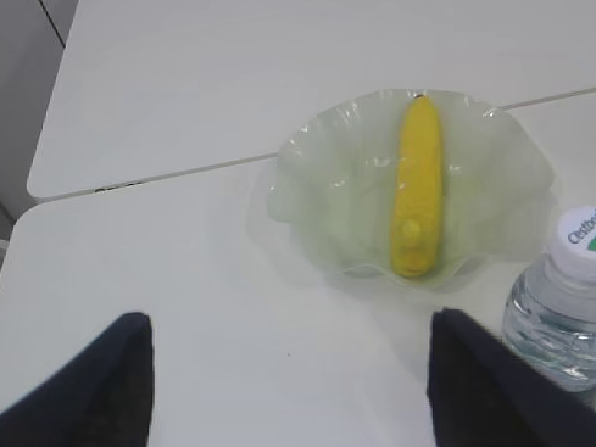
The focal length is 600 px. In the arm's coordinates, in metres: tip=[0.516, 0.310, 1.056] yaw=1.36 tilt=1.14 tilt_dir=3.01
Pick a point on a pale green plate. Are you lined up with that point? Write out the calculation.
Pale green plate: at (333, 190)
Going straight down, the gripper lands: below the picture
Error right in the picture ≈ 0.001 m
Error up in the picture ≈ 0.319 m
Picture right, in the arm's axes = (cos(yaw), sin(yaw)) = (cos(1.36), sin(1.36)) = (0.209, 0.978)
Picture up, in the arm's axes = (-sin(yaw), cos(yaw)) = (-0.978, 0.209)
Move = error right × picture right + error up × picture up = 0.001 × (0.209, 0.978) + 0.319 × (-0.978, 0.209) = (-0.312, 0.068) m
Target = tip + move = (0.516, 0.310) + (-0.312, 0.068) = (0.204, 0.378) m
Length of the move = √((-0.312)² + 0.068²) = 0.319 m
Lined up (within 0.02 m)? 0.319 ≥ 0.02, so no
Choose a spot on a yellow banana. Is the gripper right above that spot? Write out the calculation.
Yellow banana: at (415, 242)
Going straight down, the gripper lands: below the picture
Error right in the picture ≈ 0.054 m
Error up in the picture ≈ 0.195 m
Picture right, in the arm's axes = (cos(yaw), sin(yaw)) = (cos(1.36), sin(1.36)) = (0.209, 0.978)
Picture up, in the arm's axes = (-sin(yaw), cos(yaw)) = (-0.978, 0.209)
Move = error right × picture right + error up × picture up = 0.054 × (0.209, 0.978) + 0.195 × (-0.978, 0.209) = (-0.179, 0.094) m
Target = tip + move = (0.516, 0.310) + (-0.179, 0.094) = (0.337, 0.404) m
Length of the move = √((-0.179)² + 0.094²) = 0.202 m
Lined up (within 0.02 m)? 0.202 ≥ 0.02, so no
